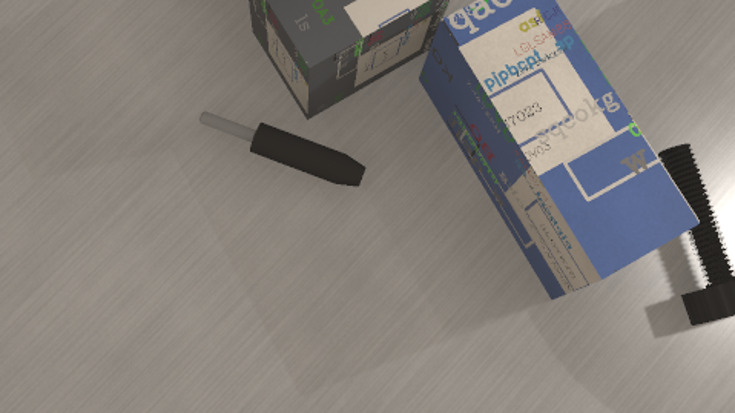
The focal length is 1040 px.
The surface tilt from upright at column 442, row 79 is 0 degrees.
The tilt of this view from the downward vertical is 11 degrees.
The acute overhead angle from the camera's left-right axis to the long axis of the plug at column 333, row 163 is 20 degrees.
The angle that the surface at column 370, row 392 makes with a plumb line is 90 degrees.
